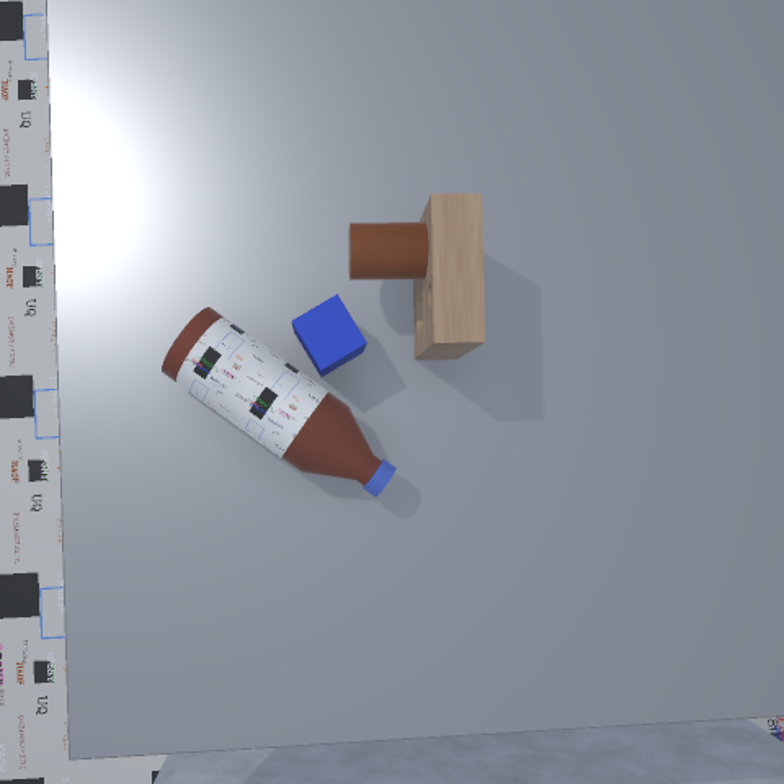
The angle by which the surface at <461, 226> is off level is 0°.
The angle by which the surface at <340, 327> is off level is 0°.
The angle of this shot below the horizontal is 83°.
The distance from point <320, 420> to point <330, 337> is 2.6 in.
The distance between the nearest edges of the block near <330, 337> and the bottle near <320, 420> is 0.3 in.
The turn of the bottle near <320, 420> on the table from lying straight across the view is 35°.
